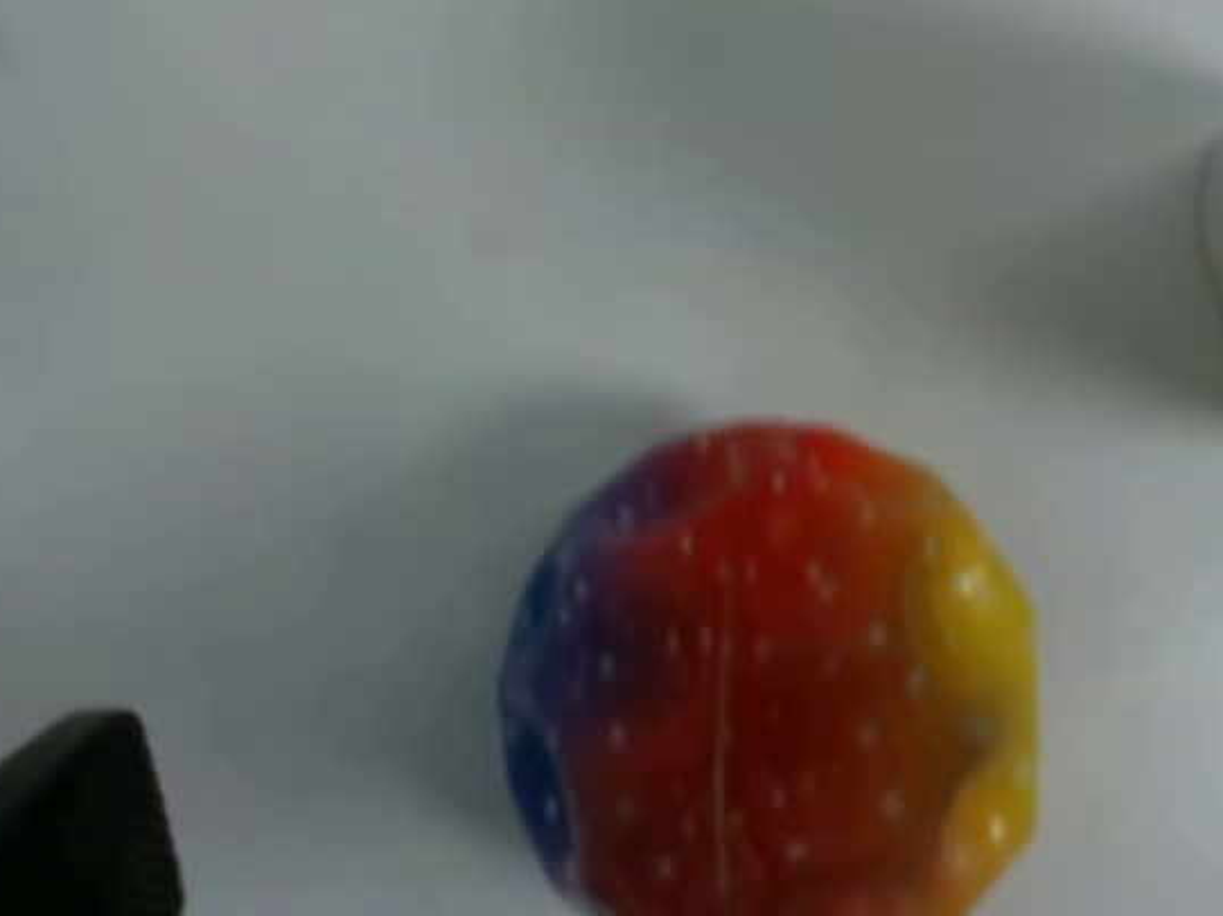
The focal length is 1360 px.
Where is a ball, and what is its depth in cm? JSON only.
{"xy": [766, 673], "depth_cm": 13.6}
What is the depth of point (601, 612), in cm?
14.4
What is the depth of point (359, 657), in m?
0.192
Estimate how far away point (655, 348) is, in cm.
20.0
